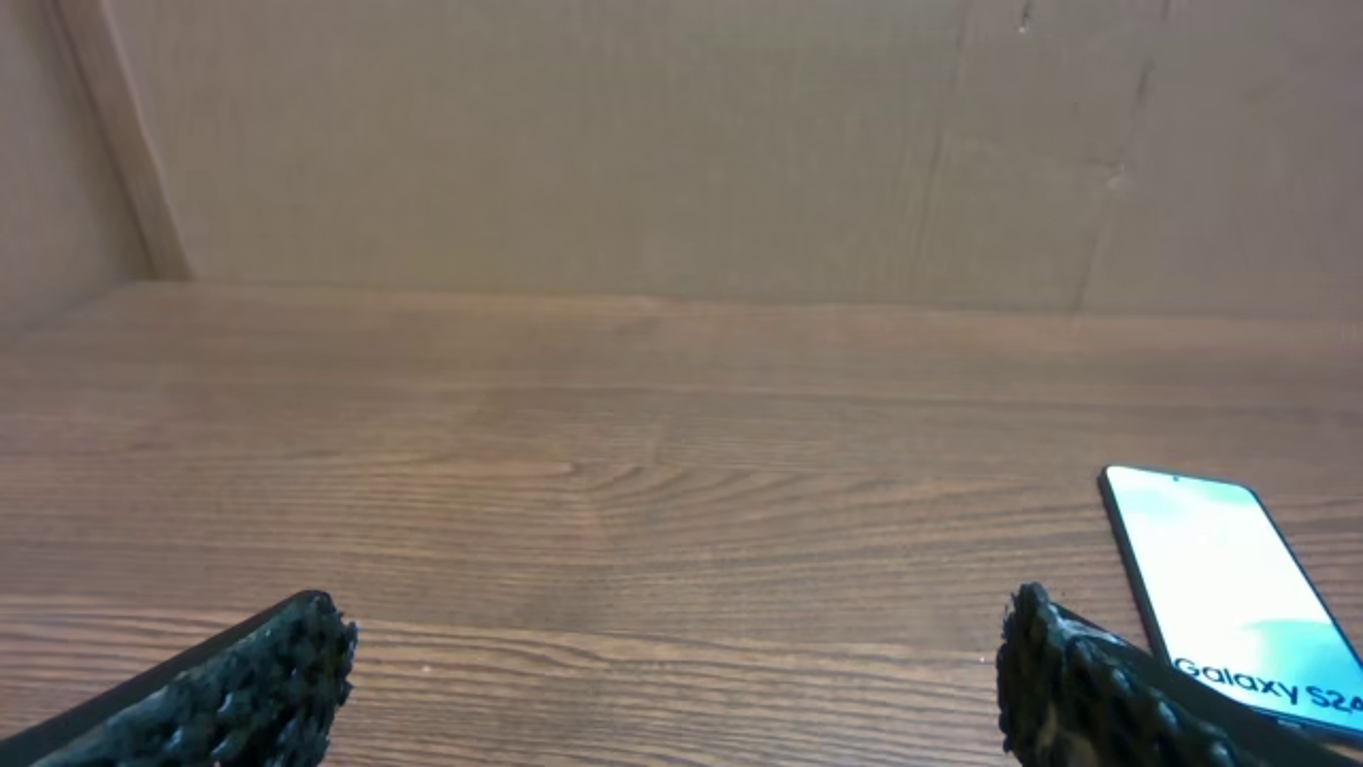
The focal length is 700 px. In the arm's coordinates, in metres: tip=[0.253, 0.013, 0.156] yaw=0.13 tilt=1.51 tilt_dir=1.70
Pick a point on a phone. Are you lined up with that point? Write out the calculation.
Phone: pixel (1242, 627)
Where the gripper would land if lowered vertically: below the picture
Offset right in the picture ≈ 0.246 m
Offset up in the picture ≈ 0.140 m
Picture right, in the arm's axes = (cos(yaw), sin(yaw)) = (cos(0.13), sin(0.13)) = (0.992, 0.130)
Picture up, in the arm's axes = (-sin(yaw), cos(yaw)) = (-0.130, 0.992)
Move = offset right × picture right + offset up × picture up = 0.246 × (0.992, 0.130) + 0.140 × (-0.130, 0.992) = (0.226, 0.171) m
Target = tip + move = (0.253, 0.013) + (0.226, 0.171) = (0.479, 0.184) m
Distance to move = √(0.226² + 0.171²) = 0.283 m
Lined up (within 0.02 m)? 0.283 ≥ 0.02, so no
